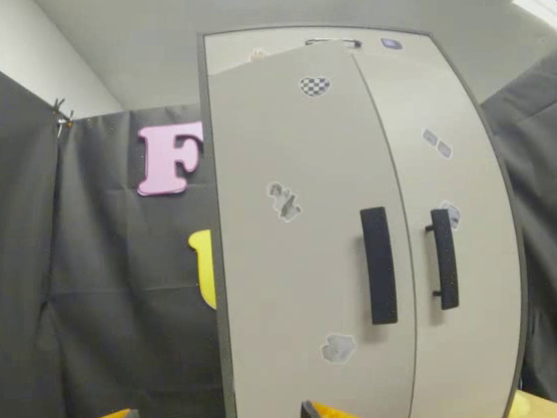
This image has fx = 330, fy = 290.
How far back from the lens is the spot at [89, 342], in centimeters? about 88.6 cm
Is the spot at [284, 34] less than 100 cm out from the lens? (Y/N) Y
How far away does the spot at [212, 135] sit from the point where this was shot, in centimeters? about 55.7 cm
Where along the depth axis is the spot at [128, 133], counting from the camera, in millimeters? about 1276 mm
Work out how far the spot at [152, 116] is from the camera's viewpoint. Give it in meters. about 1.341 m
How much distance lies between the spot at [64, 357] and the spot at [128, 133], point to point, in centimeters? about 108.8 cm
